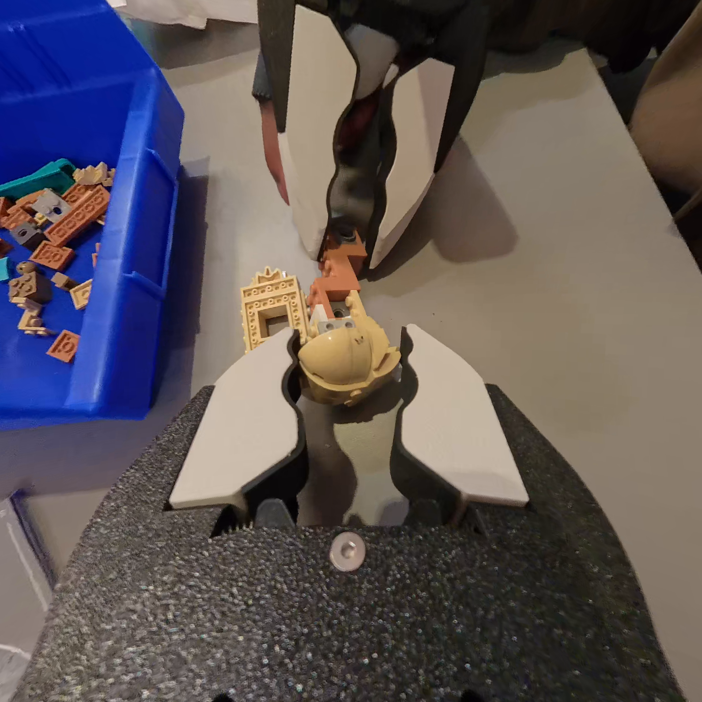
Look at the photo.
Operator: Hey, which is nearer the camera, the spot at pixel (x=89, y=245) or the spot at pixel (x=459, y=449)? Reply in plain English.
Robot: I'd say the spot at pixel (x=459, y=449).
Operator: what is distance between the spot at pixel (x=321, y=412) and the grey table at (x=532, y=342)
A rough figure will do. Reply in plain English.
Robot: ~12 cm
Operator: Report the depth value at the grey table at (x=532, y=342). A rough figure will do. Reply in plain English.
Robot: 16 cm from the camera.
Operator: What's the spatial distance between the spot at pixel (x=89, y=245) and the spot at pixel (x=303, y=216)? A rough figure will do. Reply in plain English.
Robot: roughly 17 cm
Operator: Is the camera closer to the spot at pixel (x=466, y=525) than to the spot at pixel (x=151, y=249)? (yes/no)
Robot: Yes.
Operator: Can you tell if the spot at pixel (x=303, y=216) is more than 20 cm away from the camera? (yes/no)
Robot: No.
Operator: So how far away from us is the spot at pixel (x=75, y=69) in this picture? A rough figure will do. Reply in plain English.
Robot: I'd say 17 cm.
